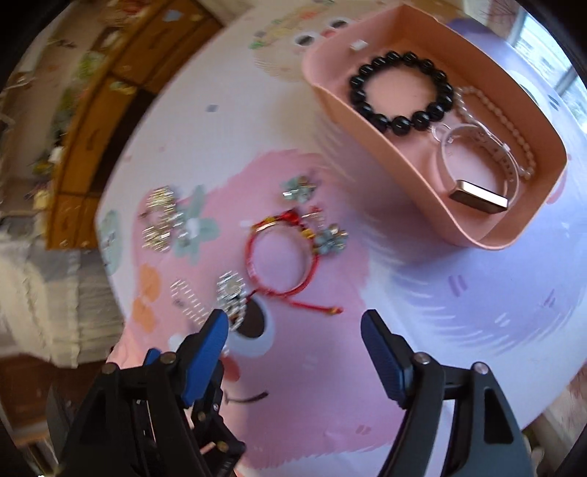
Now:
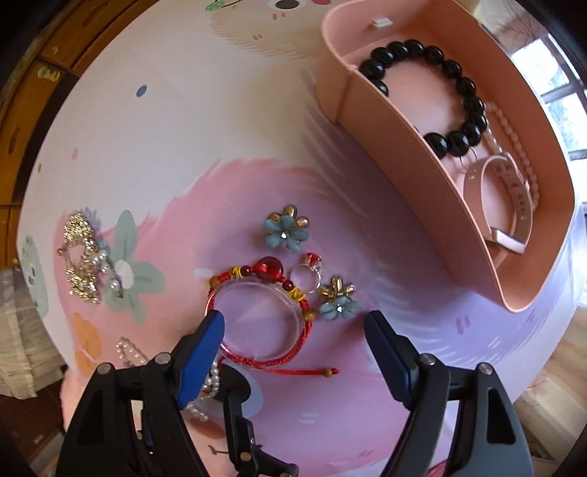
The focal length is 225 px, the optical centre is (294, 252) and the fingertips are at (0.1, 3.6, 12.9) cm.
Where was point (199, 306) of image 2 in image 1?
[241, 247]
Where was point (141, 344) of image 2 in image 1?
[192, 281]
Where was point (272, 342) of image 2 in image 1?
[290, 275]
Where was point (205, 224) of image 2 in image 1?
[251, 191]
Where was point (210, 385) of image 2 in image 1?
[236, 313]
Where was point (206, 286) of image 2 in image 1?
[248, 232]
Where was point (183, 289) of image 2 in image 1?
[231, 235]
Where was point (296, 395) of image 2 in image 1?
[303, 333]
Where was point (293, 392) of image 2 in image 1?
[301, 330]
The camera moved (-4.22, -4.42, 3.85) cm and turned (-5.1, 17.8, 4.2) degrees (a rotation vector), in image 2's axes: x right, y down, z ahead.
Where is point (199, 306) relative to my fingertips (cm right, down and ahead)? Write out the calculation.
Match in image 1: (241, 247)
Lens distortion: small
Corrected for the turn = (241, 247) rotated by (5.1, -17.8, -4.2) degrees = (157, 232)
Parallax in y = 232 − 306 = -74 px
Pixels from centre = 232 − 252 = -20 px
Depth = (focal length × move down − pixels from centre × move ahead) ÷ parallax = (225 × (-4.42) − (-20) × 3.85) ÷ (-74) = (-994.5 − (-77)) ÷ (-74) = -917.5 ÷ (-74) = 12.4 cm
Right of the camera ≈ -5.7 cm
Down from the camera ≈ 3.2 cm
Offset = (right, down, depth) − fingertips = (-5.7, 3.2, 12.4) − (0.1, 3.6, 12.9) = (-5.8, -0.4, -0.5) cm
Between the fingers? no
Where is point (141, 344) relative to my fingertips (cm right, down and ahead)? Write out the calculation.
Match in image 1: (192, 281)
Lens distortion: too large to triangulate
Depth by eye ≈ 12.5 cm
Right of the camera ≈ -11.2 cm
Down from the camera ≈ 6.7 cm
Offset = (right, down, depth) − fingertips = (-11.2, 6.7, 12.5) − (0.1, 3.6, 12.9) = (-11.3, 3.1, -0.4) cm
Between the fingers? no
